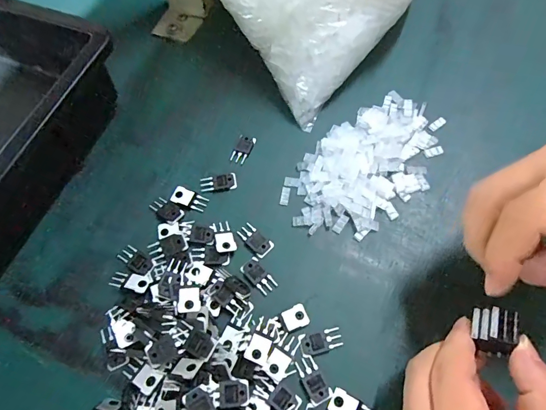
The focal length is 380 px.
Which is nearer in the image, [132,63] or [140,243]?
[140,243]

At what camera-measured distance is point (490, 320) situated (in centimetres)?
22.0

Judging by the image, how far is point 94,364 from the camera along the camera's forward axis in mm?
278

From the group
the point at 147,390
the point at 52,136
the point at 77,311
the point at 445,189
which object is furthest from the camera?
the point at 52,136

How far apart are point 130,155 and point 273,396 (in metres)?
0.243

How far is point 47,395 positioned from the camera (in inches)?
10.77

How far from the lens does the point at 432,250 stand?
0.302 meters

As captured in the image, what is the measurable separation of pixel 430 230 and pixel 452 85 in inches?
34.66

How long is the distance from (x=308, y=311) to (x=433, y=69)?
93.8 cm

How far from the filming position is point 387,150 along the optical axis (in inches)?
13.16

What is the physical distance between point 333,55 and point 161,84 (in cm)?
18.0

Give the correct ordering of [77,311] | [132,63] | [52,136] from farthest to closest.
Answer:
1. [132,63]
2. [52,136]
3. [77,311]

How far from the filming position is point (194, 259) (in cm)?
30.4

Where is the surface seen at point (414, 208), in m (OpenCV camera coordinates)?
(0.119, 0.003, 0.320)

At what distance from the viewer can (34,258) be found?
1.029ft

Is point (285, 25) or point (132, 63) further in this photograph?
point (132, 63)

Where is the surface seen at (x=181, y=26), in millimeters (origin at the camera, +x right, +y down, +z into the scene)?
(-102, -200, 426)

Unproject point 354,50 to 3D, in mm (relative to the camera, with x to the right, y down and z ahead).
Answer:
(73, -139, 343)

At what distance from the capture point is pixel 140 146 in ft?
1.191

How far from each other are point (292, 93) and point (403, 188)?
132mm

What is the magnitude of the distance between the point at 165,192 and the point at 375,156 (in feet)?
0.612

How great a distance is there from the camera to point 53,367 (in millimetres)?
281

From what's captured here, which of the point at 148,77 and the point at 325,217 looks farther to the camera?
the point at 148,77
